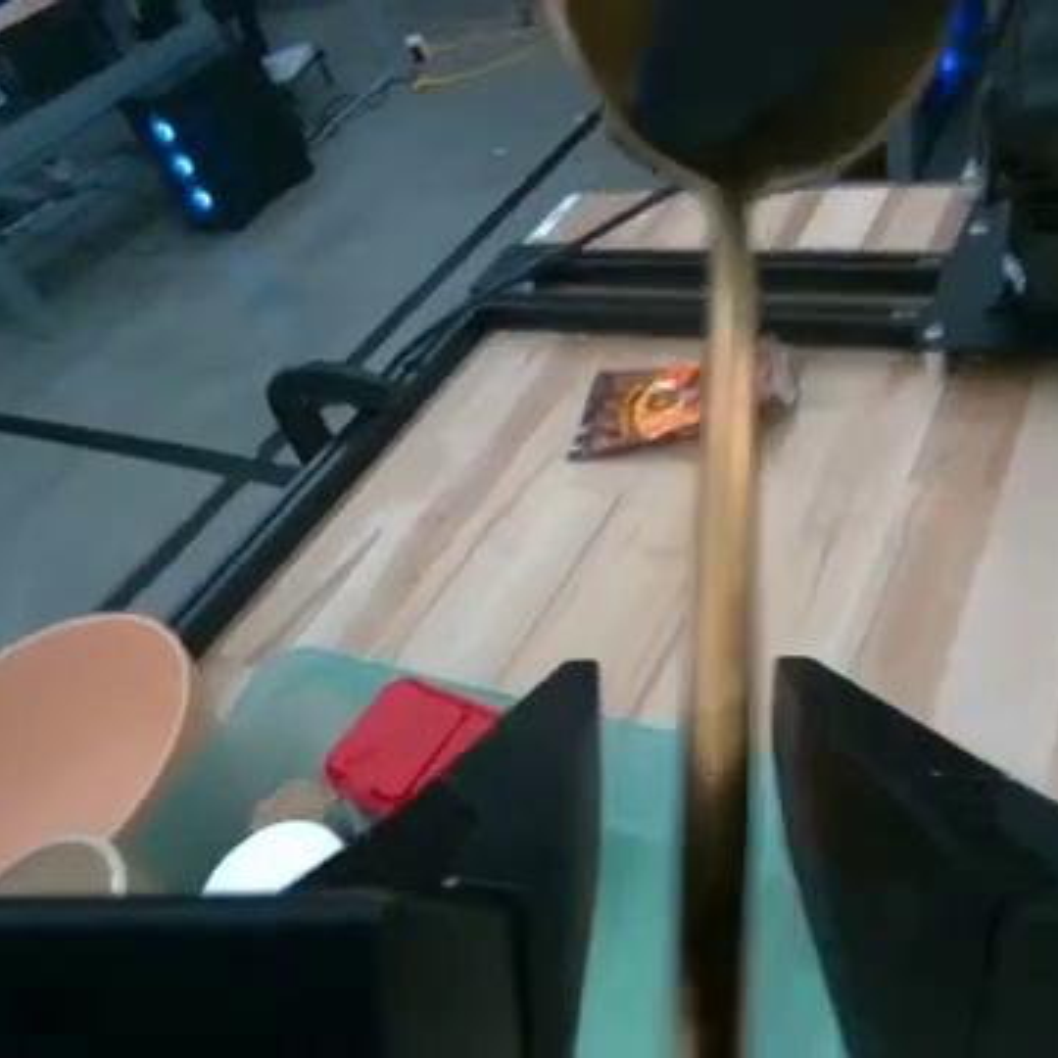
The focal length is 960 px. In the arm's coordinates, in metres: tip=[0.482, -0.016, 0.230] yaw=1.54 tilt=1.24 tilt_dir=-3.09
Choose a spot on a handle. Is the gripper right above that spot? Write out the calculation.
Handle: pixel (715, 618)
Where the gripper would land: (699, 704)
Gap right in the picture ≈ 0.005 m
Gap up in the picture ≈ -0.002 m
Picture right, in the arm's axes = (cos(yaw), sin(yaw)) = (cos(1.54), sin(1.54)) = (0.031, 1.000)
Picture up, in the arm's axes = (-sin(yaw), cos(yaw)) = (-1.000, 0.031)
Move = gap right × picture right + gap up × picture up = 0.005 × (0.031, 1.000) + (-0.002) × (-1.000, 0.031) = (0.002, 0.005) m
New position = tip + move = (0.482, -0.016) + (0.002, 0.005) = (0.484, -0.011) m
Distance to move = √(0.002² + 0.005²) = 0.005 m
Lined up (within 0.02 m)? 0.005 < 0.02, so yes
